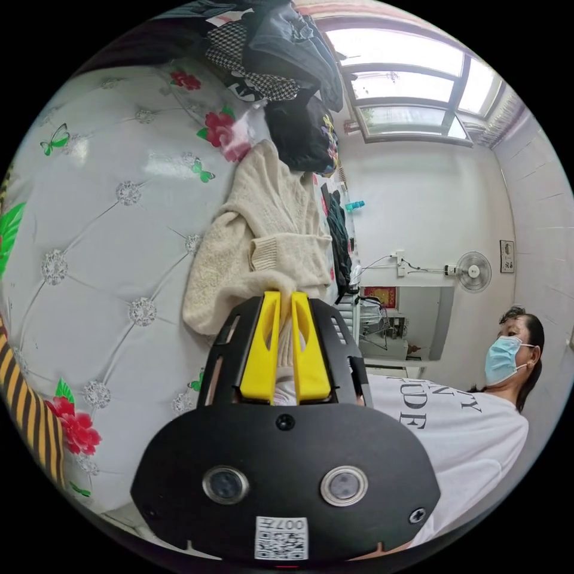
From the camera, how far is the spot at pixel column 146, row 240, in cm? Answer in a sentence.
The range from the camera to the spot at pixel column 146, row 240 is 16.2 centimetres.
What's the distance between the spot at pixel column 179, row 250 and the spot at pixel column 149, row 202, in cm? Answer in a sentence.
Going straight from the spot at pixel column 179, row 250 to the spot at pixel column 149, row 202 covers 8.2 centimetres.
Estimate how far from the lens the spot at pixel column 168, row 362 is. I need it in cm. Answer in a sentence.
The depth of the spot at pixel column 168, row 362 is 18.2 centimetres.
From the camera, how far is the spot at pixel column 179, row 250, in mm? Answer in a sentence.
The spot at pixel column 179, row 250 has a depth from the camera of 206 millimetres.
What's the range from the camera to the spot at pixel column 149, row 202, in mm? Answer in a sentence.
The spot at pixel column 149, row 202 is at a depth of 157 millimetres.
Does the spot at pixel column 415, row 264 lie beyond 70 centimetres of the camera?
yes
